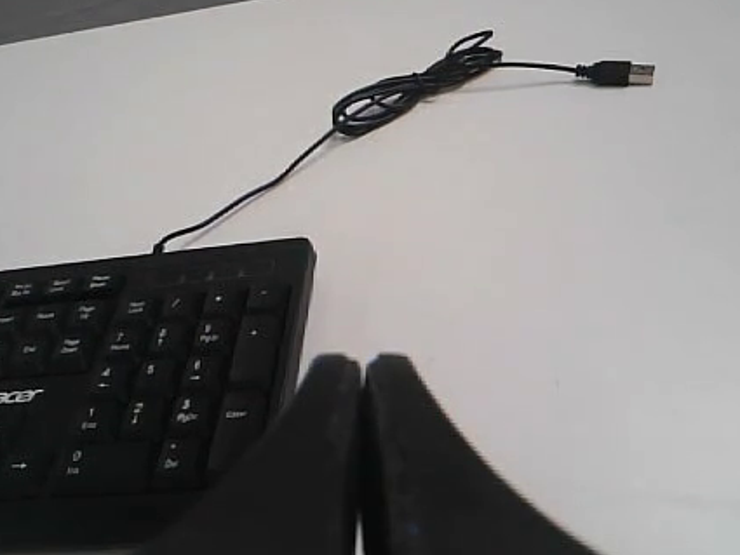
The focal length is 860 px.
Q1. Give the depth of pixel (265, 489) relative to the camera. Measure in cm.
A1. approximately 8.0 centimetres

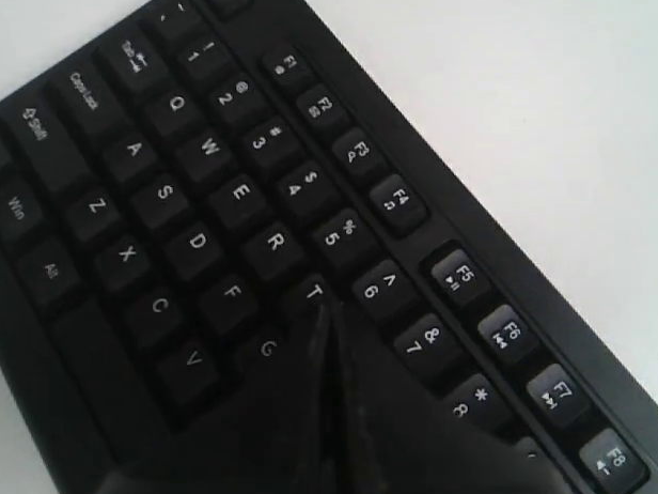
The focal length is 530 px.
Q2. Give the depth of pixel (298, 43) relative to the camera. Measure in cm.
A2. approximately 17.0 centimetres

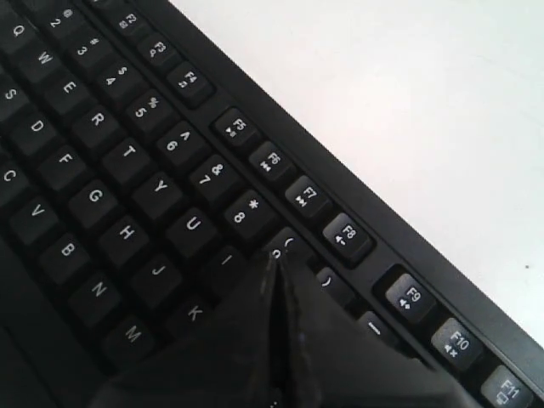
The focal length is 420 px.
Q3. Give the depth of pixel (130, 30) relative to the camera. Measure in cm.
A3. approximately 17.3 centimetres

